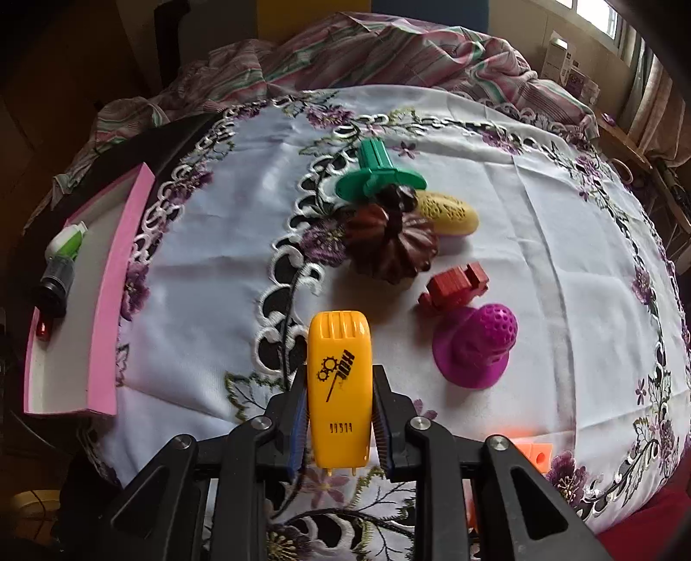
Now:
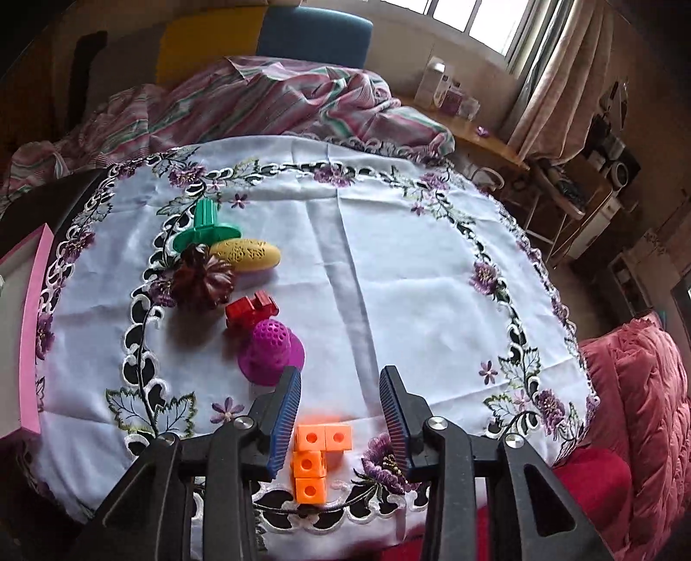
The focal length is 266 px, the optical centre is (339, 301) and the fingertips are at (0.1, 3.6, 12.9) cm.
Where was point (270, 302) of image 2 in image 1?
[485, 278]
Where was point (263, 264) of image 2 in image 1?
[462, 228]
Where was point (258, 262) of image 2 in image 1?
[458, 224]
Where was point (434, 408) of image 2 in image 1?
[605, 426]
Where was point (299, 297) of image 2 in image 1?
[499, 276]
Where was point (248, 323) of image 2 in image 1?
[453, 303]
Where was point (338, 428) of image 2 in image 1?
[542, 447]
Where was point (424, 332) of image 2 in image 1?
[605, 339]
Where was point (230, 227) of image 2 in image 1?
[414, 175]
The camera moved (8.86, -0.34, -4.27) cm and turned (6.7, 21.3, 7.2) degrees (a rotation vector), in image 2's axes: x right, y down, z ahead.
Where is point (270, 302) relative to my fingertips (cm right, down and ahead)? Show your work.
Same point in image 1: (485, 278)
Lens distortion: too large to triangulate
Depth by eye ≈ 21.6 cm
Right of the camera ≈ -5.8 cm
Down from the camera ≈ 0.0 cm
Offset = (right, down, depth) - fingertips = (-5.8, 0.0, 21.6) - (0.1, 3.6, 12.9) = (-5.9, -3.6, 8.7) cm
Is that point where the fingertips would close? no
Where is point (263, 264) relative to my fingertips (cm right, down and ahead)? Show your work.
Same point in image 1: (462, 228)
Lens distortion: too large to triangulate
Depth by eye ≈ 25.0 cm
Right of the camera ≈ -7.4 cm
Down from the camera ≈ -3.6 cm
Offset = (right, down, depth) - fingertips = (-7.4, -3.6, 25.0) - (0.1, 3.6, 12.9) = (-7.5, -7.2, 12.1) cm
Is that point where the fingertips would close? no
